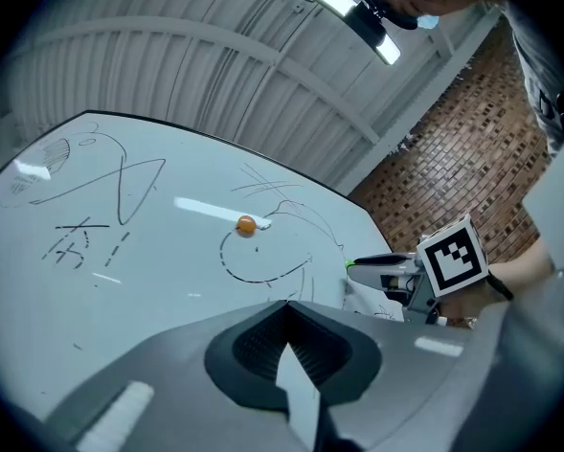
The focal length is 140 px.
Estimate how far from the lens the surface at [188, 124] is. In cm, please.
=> 112.7 centimeters
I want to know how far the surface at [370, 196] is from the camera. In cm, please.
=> 134.7 centimeters
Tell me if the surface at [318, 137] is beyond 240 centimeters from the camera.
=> no
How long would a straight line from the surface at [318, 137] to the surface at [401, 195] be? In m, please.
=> 1.063 meters
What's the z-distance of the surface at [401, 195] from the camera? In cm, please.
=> 106.1 centimeters
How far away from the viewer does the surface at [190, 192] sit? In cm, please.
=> 19.8 centimeters
